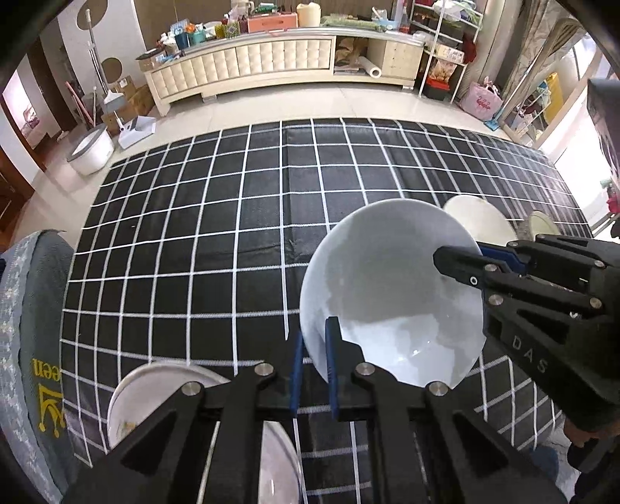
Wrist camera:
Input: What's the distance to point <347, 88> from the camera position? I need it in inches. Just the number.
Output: 45.4
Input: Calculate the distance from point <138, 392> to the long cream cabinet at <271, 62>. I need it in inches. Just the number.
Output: 57.7
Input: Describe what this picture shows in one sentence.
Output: A black gripper is near a white bowl over a table with a dark grid-patterned cover and other white dishes, with a long cream cabinet against the far wall of the room.
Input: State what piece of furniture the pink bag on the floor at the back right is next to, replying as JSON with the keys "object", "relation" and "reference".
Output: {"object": "pink bag", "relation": "next to", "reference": "white shelf rack"}
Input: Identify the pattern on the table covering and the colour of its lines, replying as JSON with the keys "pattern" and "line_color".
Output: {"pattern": "grid", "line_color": "white"}
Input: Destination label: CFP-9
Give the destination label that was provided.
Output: The destination label is CFP-9.
